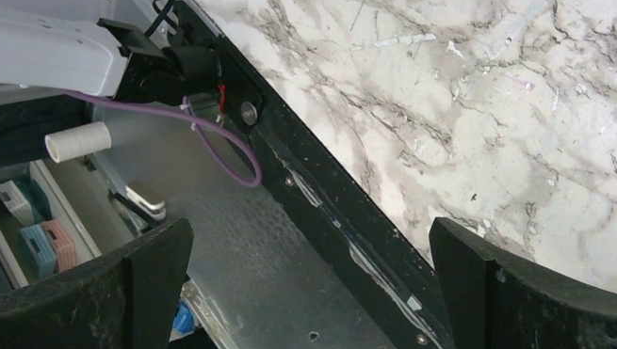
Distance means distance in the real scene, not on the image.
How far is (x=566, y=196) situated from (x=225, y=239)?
51.6 centimetres

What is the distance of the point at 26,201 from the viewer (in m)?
2.112

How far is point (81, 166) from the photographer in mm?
2308

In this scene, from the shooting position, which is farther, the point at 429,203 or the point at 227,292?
the point at 227,292

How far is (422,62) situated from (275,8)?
18.5 cm

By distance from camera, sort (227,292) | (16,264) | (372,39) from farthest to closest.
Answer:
(16,264) > (227,292) > (372,39)

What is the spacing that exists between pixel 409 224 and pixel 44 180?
2.299 metres

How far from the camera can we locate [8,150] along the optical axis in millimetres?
821

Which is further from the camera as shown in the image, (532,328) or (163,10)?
(163,10)

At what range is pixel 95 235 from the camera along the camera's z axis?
210.0 centimetres

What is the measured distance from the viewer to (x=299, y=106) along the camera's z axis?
1.540ft

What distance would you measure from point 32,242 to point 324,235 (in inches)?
80.64

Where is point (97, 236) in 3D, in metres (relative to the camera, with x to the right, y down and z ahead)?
(-1.062, 0.313, 2.099)

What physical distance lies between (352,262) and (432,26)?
281 mm

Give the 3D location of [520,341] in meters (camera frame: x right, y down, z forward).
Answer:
(0.043, 0.034, 0.081)

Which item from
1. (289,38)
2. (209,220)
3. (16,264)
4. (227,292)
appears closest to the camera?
(289,38)

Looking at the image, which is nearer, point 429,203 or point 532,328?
point 532,328

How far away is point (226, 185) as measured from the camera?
630 millimetres

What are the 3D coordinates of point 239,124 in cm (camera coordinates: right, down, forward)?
(-9.1, -6.6, 54.7)

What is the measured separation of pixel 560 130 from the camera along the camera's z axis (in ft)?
0.958

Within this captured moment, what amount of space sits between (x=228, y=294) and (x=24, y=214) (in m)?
1.854

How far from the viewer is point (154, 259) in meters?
0.117

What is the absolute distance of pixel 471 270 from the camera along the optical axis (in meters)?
0.108
